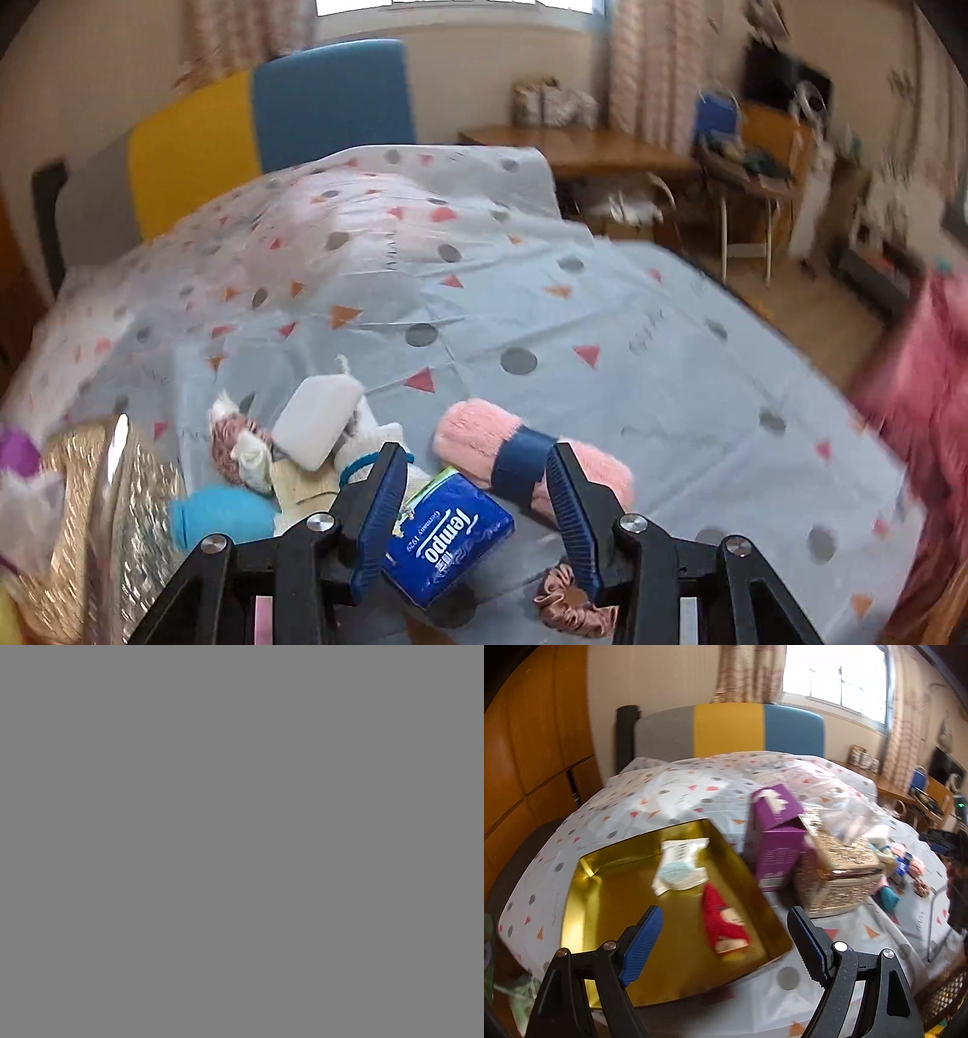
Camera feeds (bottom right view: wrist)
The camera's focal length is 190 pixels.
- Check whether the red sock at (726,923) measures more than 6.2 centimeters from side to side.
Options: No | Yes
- No
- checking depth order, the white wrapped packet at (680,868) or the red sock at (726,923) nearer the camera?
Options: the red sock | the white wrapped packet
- the red sock
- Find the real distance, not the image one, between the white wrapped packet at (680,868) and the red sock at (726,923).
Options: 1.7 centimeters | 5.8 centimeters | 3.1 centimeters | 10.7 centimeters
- 10.7 centimeters
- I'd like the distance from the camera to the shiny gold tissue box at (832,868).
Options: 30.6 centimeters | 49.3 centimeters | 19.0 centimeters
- 19.0 centimeters
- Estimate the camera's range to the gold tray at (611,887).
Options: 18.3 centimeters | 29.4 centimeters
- 29.4 centimeters
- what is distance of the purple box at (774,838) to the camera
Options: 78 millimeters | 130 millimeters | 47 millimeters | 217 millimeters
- 217 millimeters
